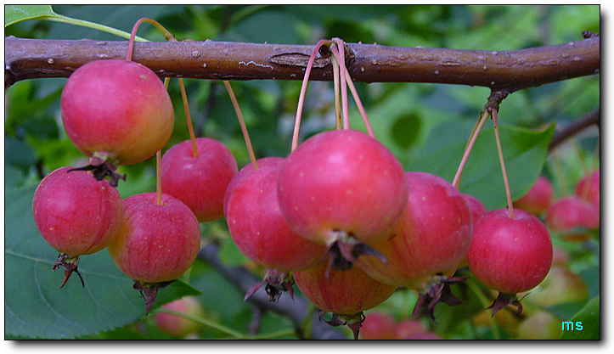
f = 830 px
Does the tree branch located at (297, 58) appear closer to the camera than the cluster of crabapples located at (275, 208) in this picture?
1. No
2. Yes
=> 1
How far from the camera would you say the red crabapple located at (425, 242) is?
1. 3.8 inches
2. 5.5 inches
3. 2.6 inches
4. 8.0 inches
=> 4
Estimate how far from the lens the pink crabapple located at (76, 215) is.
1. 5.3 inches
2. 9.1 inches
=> 2
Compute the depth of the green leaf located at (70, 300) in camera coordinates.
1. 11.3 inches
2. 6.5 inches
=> 1
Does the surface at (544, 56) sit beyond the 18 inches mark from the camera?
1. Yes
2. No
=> 2
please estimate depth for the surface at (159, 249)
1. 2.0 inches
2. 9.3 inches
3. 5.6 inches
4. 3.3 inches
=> 2
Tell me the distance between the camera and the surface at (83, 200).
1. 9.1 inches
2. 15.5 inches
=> 1
